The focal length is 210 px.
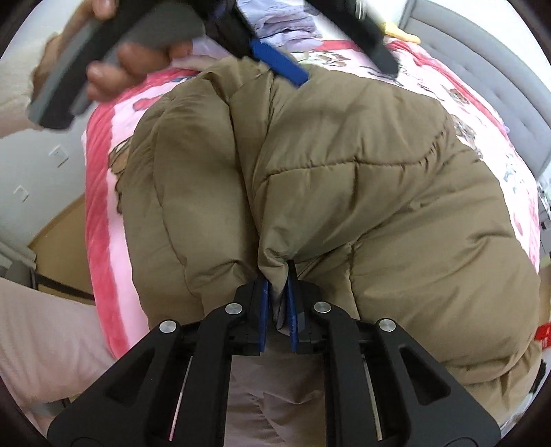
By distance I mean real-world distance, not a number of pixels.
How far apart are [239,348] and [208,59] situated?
22.39 inches

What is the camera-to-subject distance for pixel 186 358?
0.061m

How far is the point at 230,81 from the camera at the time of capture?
5.89 inches

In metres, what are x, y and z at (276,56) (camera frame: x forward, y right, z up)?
(0.133, 0.003, 0.130)

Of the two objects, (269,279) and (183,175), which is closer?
(269,279)

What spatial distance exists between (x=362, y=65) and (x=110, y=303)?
3.116 ft

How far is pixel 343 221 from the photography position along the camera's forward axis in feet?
0.370

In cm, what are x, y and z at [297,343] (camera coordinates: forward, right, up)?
(6.6, 0.9, -4.4)

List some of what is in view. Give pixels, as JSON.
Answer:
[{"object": "olive-brown puffer jacket", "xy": [362, 179]}]

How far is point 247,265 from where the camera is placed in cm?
11.5

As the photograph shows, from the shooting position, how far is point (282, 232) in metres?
0.106

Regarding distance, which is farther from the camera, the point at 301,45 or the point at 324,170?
the point at 301,45

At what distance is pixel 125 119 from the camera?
0.387 meters

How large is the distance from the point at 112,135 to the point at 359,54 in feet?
3.240

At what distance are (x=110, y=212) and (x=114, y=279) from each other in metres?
0.116

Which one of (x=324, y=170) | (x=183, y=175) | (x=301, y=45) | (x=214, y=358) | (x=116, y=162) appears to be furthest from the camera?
(x=301, y=45)

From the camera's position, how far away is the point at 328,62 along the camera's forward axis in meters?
0.542

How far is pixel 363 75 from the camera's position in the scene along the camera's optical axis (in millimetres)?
514
